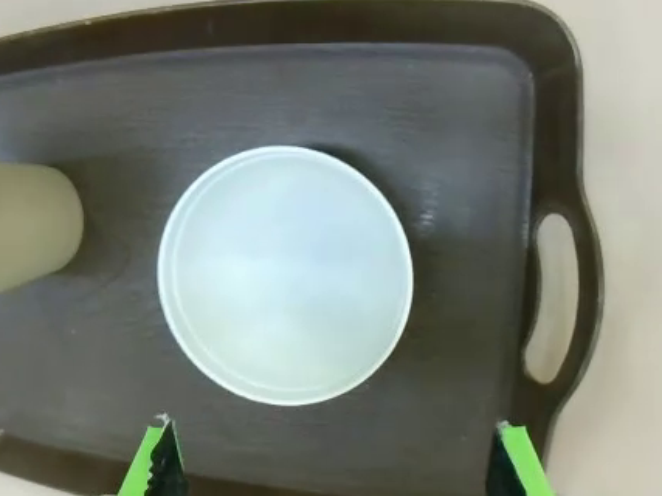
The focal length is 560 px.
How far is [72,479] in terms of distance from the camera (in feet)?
1.05

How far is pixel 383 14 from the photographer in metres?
0.26

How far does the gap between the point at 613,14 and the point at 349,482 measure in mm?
299

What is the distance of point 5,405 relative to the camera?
1.127ft

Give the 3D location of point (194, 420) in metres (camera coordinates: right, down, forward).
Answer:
(-0.081, 0.102, 0.318)

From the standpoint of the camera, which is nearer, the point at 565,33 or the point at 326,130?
the point at 565,33

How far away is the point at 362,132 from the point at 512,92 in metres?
0.08

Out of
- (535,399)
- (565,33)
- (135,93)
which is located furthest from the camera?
(135,93)

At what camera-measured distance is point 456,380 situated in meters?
0.29

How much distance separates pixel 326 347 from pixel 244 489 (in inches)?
4.30

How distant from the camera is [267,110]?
0.29 metres

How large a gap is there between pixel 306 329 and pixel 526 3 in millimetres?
195

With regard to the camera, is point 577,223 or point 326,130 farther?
point 326,130

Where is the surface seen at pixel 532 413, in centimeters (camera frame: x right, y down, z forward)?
(10.5, 8.5, 27.2)

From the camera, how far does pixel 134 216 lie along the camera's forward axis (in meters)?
0.31

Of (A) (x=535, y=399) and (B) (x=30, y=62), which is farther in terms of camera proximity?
(B) (x=30, y=62)

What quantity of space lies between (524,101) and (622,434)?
193 millimetres

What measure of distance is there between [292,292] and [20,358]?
0.20 metres

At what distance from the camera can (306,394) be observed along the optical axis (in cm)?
25.2

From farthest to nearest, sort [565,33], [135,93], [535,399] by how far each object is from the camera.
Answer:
[135,93], [535,399], [565,33]

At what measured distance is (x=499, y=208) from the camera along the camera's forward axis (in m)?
0.28

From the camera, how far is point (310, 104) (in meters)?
0.28

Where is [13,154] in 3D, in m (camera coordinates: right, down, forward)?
(-0.204, -0.063, 0.320)
